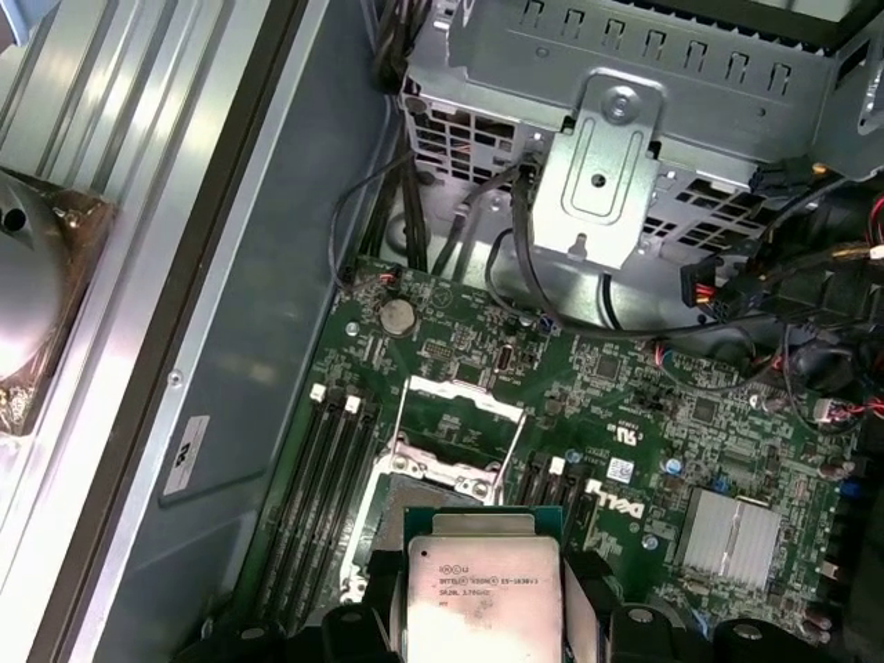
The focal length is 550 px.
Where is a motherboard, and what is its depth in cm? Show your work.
Pixel: (444, 399)
Edges: (290, 431), (816, 590)
Span in the image = √((816 − 290)² + (590 − 431)²) = 550 px
Real span ≈ 30.2 cm
Depth = focal length × real span ÷ span in the image = 550 × 30.2 ÷ 550 = 30.2 cm
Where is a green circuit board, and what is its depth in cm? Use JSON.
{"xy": [602, 408], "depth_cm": 30.8}
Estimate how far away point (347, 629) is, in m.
0.10
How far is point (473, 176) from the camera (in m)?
0.32
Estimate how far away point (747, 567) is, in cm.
28.6
